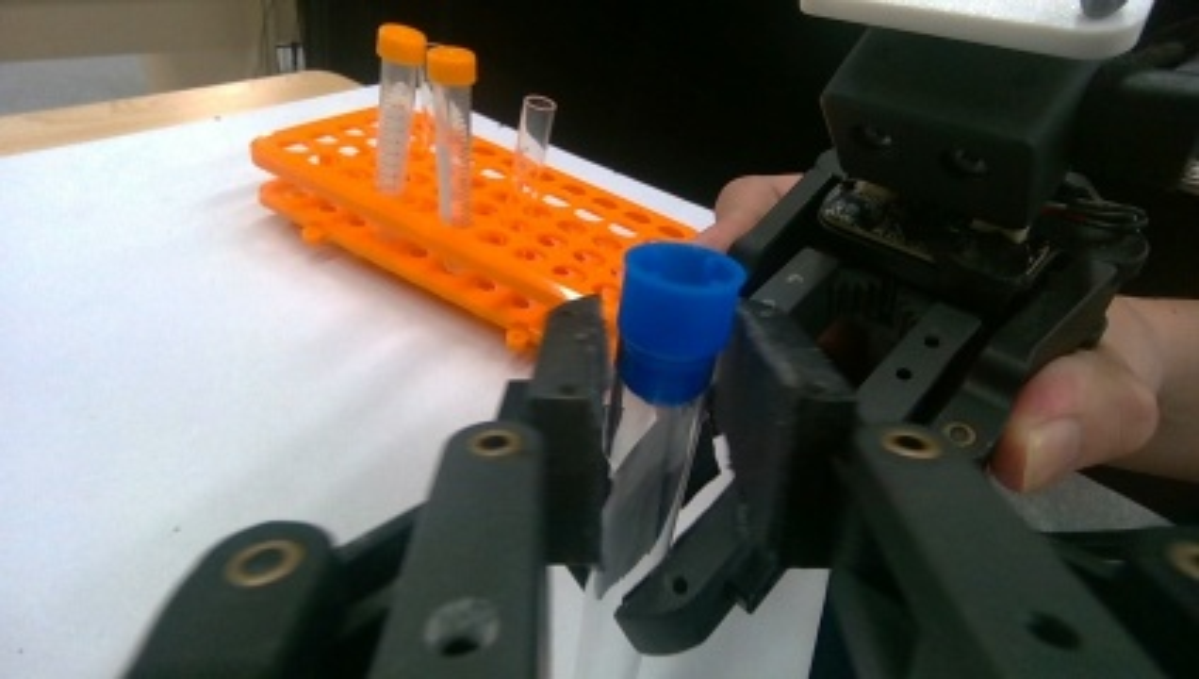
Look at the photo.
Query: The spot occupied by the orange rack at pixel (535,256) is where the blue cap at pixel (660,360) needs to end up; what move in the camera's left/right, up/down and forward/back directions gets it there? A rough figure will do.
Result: Left: 4 cm, then up: 5 cm, then forward: 23 cm
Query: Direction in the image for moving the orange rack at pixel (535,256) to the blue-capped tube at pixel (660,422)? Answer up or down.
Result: Down
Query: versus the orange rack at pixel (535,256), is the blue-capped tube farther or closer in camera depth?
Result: Closer
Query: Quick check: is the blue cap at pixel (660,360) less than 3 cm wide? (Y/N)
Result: Y
